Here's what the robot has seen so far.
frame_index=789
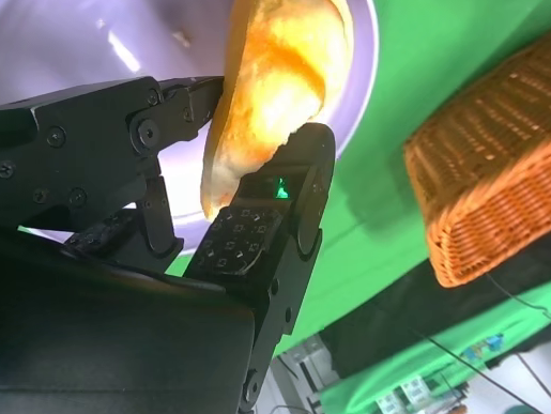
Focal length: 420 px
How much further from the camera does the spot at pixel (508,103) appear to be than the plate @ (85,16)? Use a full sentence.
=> The offset in depth of the spot at pixel (508,103) relative to the plate @ (85,16) is 130 millimeters.
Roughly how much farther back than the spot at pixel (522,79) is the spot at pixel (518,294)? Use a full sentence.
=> Relative to the spot at pixel (522,79), the spot at pixel (518,294) is further back by 500 millimeters.
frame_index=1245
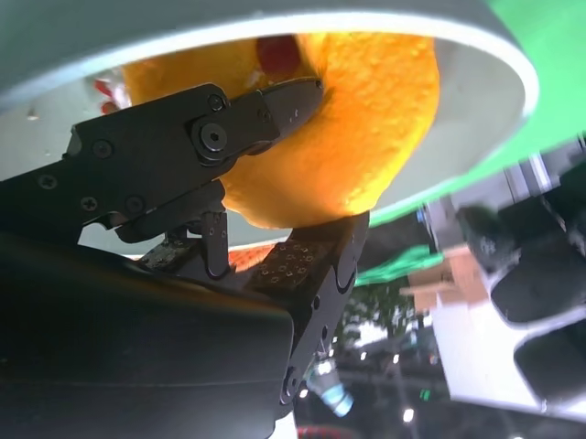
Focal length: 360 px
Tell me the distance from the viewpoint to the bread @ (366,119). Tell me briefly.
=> The bread @ (366,119) is at a depth of 111 millimeters.
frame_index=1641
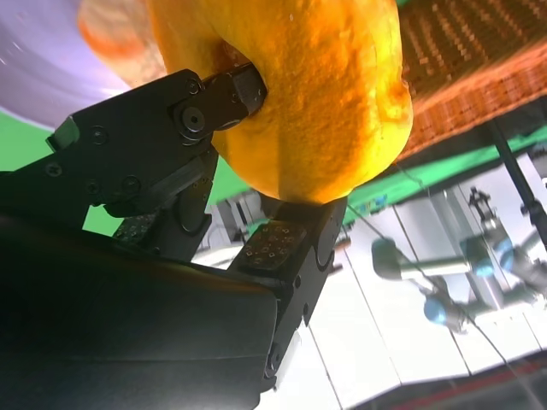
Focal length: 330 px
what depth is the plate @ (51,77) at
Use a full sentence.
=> Along the camera's viewing axis, the plate @ (51,77) is 172 millimeters out.
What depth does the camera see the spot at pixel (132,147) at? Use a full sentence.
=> The spot at pixel (132,147) lies at roughly 70 millimeters from the camera.
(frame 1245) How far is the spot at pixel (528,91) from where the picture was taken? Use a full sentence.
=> The estimated depth of the spot at pixel (528,91) from the camera is 99 millimeters.
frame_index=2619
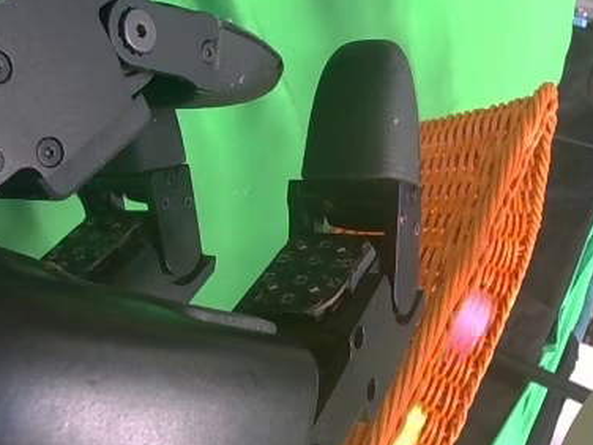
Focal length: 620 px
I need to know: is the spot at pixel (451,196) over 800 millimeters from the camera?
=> No
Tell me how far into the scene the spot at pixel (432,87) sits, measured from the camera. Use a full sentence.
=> The camera is separated from the spot at pixel (432,87) by 412 millimeters.
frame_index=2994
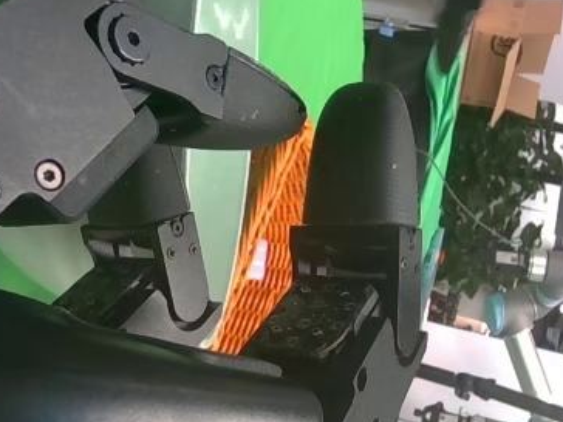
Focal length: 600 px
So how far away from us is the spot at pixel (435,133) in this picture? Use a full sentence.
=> In this image, the depth of the spot at pixel (435,133) is roughly 1253 millimeters.
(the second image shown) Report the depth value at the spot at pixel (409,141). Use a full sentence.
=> The distance between the lens and the spot at pixel (409,141) is 115 millimeters.
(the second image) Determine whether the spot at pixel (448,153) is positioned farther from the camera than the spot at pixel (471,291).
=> No
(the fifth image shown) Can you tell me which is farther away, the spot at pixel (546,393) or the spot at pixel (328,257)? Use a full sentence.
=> As for the spot at pixel (546,393) and the spot at pixel (328,257), the farther away is the spot at pixel (546,393).
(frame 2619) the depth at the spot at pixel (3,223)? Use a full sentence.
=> Seen from the camera, the spot at pixel (3,223) lies at a depth of 215 millimeters.
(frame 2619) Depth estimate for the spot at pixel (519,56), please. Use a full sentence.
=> Along the camera's viewing axis, the spot at pixel (519,56) is 582 millimeters out.
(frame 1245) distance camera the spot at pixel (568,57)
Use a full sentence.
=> Seen from the camera, the spot at pixel (568,57) lies at a depth of 276 millimeters.
